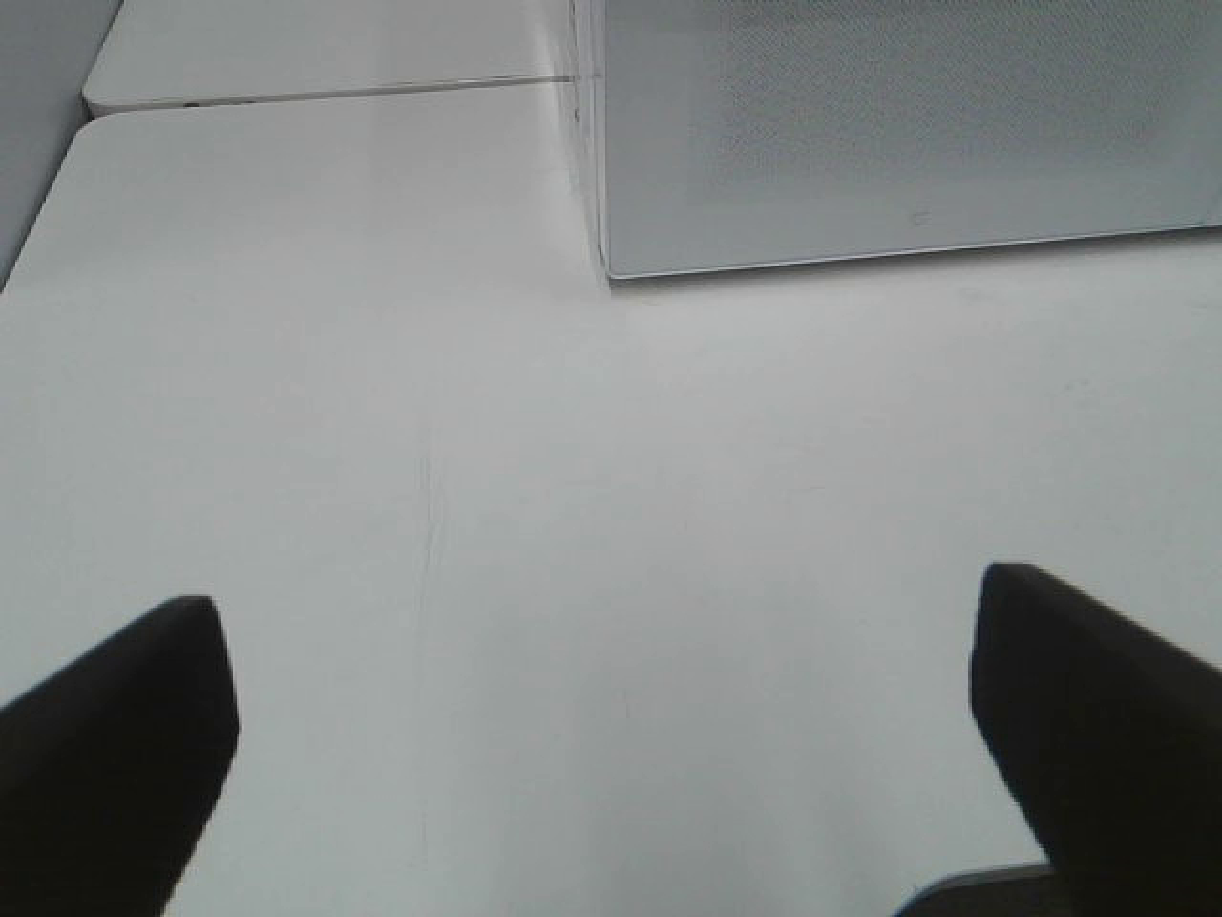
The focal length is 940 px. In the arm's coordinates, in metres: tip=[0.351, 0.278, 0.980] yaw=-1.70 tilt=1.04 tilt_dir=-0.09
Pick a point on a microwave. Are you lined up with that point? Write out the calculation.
Microwave: pixel (757, 132)
Going straight down, the gripper lands: below the picture
Offset right in the picture ≈ 0.068 m
Offset up in the picture ≈ 0.349 m
Picture right, in the arm's axes = (cos(yaw), sin(yaw)) = (cos(-1.70), sin(-1.70)) = (-0.129, -0.992)
Picture up, in the arm's axes = (-sin(yaw), cos(yaw)) = (0.992, -0.129)
Move = offset right * picture right + offset up * picture up = 0.068 * (-0.129, -0.992) + 0.349 * (0.992, -0.129) = (0.337, -0.112) m
Goal = tip + move = (0.351, 0.278) + (0.337, -0.112) = (0.688, 0.166) m
Length of the move = sqrt(0.337^2 + (-0.112)^2) = 0.355 m
Lined up (within 0.02 m)? 0.355 >= 0.02, so no
